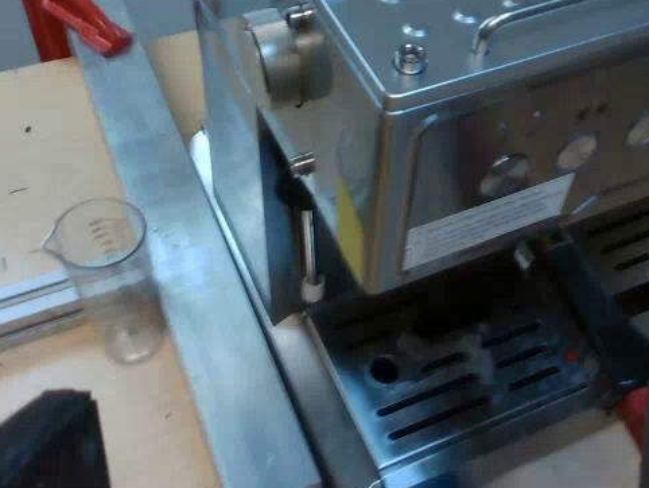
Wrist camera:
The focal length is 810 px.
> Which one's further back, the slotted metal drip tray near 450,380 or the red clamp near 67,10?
The red clamp is farther.
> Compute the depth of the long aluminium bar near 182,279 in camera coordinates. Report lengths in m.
0.532 m from the camera.
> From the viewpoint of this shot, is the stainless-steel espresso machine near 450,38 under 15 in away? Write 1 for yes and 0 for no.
1
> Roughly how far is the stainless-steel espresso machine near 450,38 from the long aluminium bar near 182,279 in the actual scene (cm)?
It comes to 32.4 cm.
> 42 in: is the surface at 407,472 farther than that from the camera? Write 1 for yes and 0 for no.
0
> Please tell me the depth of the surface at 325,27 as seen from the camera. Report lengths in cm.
Maybe 26.4 cm.
